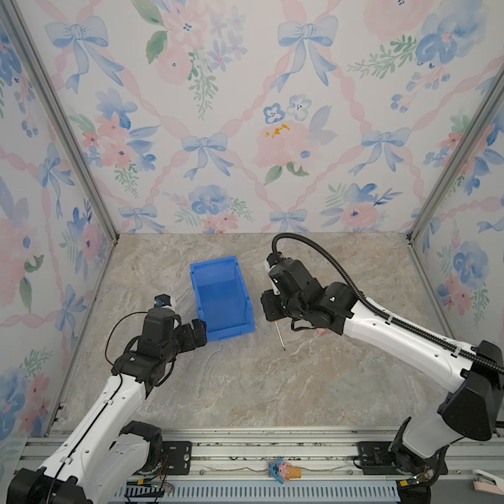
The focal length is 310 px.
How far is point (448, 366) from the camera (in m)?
0.44
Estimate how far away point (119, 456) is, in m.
0.58
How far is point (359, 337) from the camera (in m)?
0.53
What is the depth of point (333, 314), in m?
0.53
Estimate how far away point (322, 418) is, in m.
0.82
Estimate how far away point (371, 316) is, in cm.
50.8
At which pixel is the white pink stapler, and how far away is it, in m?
(484, 481), 0.711 m
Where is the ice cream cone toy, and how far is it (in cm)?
(283, 471), 71.0 cm
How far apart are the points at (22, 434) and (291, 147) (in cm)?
106.8
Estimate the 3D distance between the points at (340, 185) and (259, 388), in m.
0.72
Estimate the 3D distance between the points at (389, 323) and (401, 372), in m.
0.50
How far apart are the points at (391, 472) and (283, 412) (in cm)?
27.5
